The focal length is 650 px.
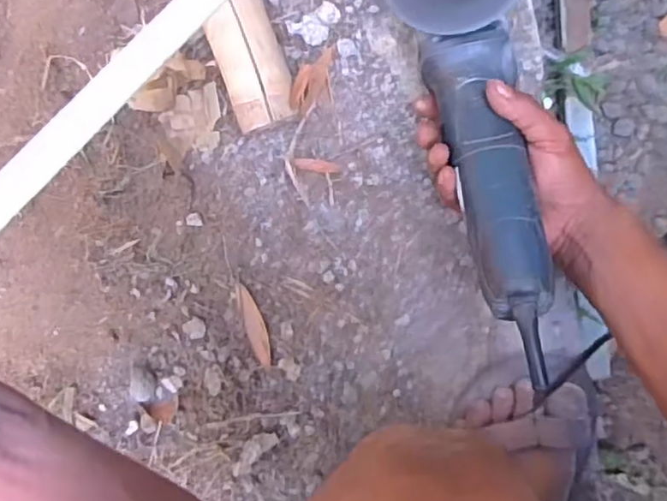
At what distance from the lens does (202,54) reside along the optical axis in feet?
1.842

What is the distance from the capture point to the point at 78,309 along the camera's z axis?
61.6 centimetres

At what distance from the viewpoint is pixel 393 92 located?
1.832 ft

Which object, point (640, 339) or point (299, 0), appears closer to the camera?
point (640, 339)

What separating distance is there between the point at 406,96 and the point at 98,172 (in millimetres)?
278

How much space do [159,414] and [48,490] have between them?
0.273 metres

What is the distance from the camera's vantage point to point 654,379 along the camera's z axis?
0.422 metres

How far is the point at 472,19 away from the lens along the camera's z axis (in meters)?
0.475

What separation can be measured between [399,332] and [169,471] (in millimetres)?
253

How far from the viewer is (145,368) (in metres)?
0.620

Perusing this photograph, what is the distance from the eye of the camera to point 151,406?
0.622m

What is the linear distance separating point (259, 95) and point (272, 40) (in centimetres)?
4.8

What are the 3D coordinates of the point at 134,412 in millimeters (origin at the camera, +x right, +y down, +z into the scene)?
(-193, 154, 625)

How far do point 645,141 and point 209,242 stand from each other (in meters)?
0.714

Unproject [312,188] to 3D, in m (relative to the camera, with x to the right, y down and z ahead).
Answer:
(-0.020, -0.056, 0.571)

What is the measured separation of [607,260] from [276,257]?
272 mm

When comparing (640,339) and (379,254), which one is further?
(379,254)

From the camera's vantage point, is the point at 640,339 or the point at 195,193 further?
the point at 195,193

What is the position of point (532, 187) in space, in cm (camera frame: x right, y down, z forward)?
(13.6, -4.6, 46.2)

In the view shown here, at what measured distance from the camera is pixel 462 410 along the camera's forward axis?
56.1 cm

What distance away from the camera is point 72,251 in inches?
22.94
